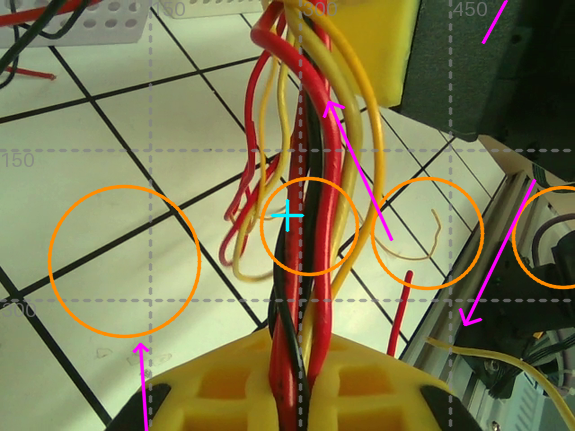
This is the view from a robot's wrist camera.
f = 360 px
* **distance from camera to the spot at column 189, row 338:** 21.6 cm.
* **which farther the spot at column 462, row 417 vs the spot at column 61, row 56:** The spot at column 61, row 56.
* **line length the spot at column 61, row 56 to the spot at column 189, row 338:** 21.7 cm.
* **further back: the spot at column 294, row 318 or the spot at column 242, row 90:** The spot at column 242, row 90.
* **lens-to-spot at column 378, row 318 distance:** 30.0 cm.
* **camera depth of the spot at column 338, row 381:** 6.8 cm.
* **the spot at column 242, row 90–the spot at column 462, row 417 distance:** 32.1 cm.
